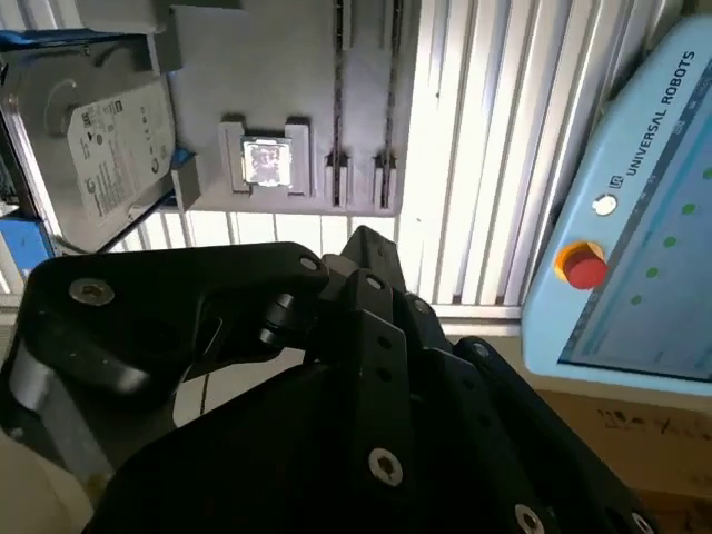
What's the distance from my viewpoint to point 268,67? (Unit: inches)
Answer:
11.8 in
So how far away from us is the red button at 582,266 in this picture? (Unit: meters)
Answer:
0.325 m
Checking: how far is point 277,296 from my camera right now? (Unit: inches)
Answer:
4.1 in
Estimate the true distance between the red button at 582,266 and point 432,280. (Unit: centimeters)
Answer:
12.3 cm
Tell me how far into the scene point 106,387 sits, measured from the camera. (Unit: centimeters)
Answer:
6.5 cm
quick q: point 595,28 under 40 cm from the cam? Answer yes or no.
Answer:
Yes
